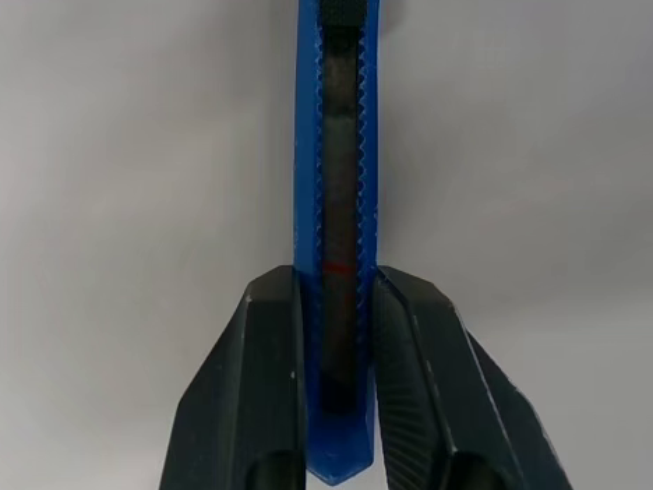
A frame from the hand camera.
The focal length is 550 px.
Input: Need to know the nearer one: the surface at (261, 380) or the surface at (452, 3).
Output: the surface at (261, 380)
Input: What is the distance between the camera and the surface at (387, 168) (cm)?
Output: 10.7 centimeters
Input: Let me check the distance from the surface at (180, 198) to the surface at (41, 253). I need it in cm.
Output: 3.1 centimeters
Input: How far back from the lens is the surface at (41, 253) (cm)?
Output: 10.8 centimeters
